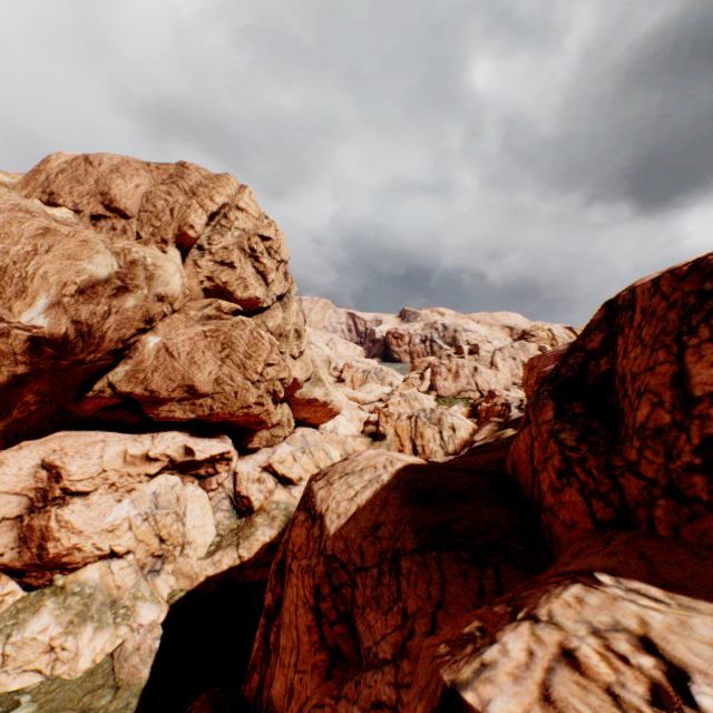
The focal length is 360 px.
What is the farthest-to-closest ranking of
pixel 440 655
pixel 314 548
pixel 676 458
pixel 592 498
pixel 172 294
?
pixel 172 294 > pixel 314 548 > pixel 592 498 > pixel 676 458 > pixel 440 655

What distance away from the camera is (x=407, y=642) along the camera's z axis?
8867 mm

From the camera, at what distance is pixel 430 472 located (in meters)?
14.8

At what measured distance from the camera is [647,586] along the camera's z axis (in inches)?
206

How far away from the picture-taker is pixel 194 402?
2789 centimetres

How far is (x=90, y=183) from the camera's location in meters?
28.7

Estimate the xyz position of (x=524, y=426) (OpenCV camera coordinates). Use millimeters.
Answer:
(6610, 2745, 14055)

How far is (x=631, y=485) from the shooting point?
7.26 metres

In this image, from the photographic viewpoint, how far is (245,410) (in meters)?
31.9

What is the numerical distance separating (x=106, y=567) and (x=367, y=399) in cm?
3942

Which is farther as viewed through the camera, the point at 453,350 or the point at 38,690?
the point at 453,350

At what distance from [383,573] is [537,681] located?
742 cm

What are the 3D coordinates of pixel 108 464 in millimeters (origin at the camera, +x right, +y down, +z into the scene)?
(-16492, 7153, 23719)

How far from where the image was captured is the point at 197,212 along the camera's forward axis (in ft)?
96.4

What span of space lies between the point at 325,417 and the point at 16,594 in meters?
26.5

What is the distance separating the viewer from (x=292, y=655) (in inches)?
498

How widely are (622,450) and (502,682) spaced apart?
20.1 ft

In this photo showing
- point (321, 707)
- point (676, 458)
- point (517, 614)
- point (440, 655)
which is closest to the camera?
point (440, 655)

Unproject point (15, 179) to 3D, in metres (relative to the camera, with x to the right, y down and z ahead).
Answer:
(-27.90, -14.43, 29.12)

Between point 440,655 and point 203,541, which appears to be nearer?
point 440,655

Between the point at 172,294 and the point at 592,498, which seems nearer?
the point at 592,498

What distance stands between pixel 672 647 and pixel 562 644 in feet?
3.84

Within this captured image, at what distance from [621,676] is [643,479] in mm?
4262
